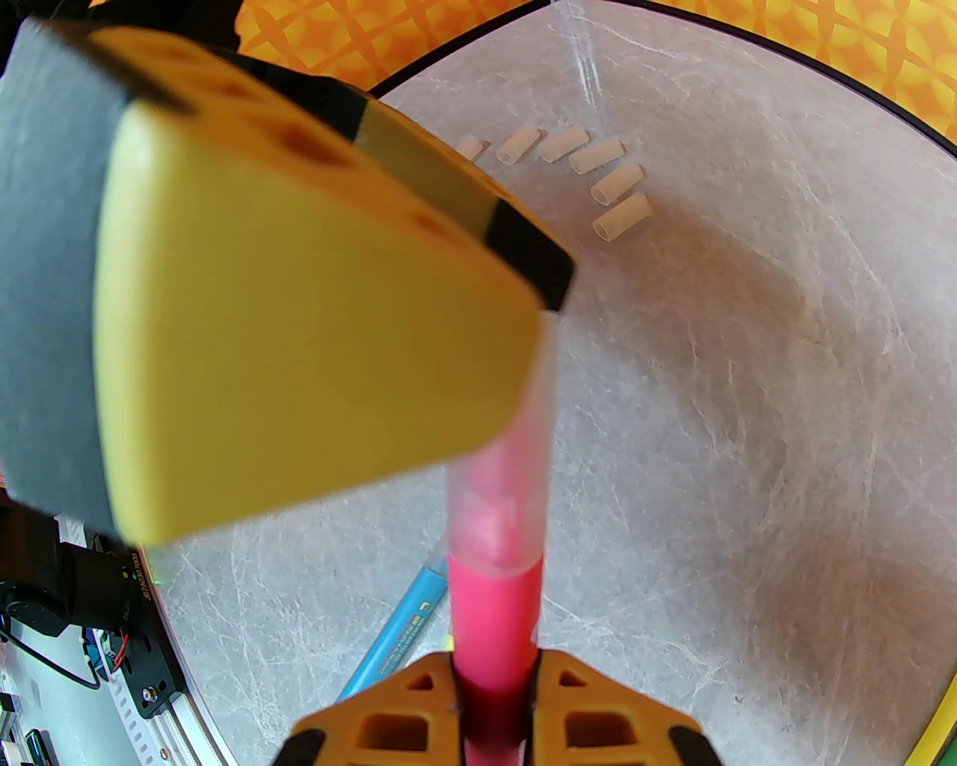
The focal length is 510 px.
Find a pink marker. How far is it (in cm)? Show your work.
Location: (496, 605)
Opposite edges: (447, 561), (544, 566)
Span in the image = sqrt((544 - 447)^2 + (566 - 561)^2) = 97 px
Physical span ≈ 1.4 cm
Distance from the camera = focal length * physical span / span in the image = 510 * 1.4 / 97 = 7.4 cm
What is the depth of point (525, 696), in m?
0.08
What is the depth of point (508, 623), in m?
0.07
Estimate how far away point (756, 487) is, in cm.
20.2
